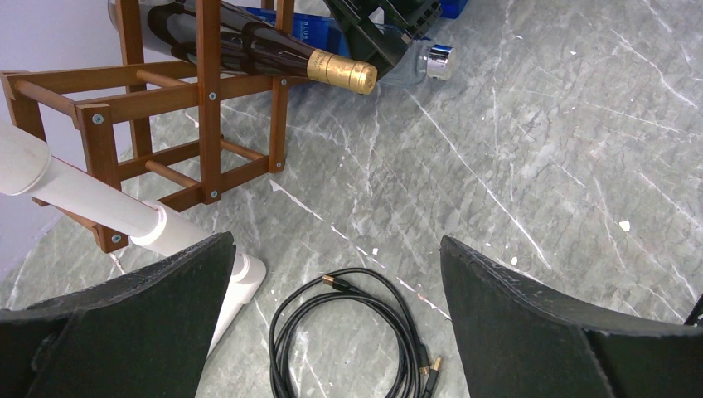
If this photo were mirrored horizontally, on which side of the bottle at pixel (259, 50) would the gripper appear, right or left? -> left
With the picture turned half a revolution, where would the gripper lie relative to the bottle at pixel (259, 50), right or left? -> left
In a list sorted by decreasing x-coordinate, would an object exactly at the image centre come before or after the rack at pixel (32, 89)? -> before
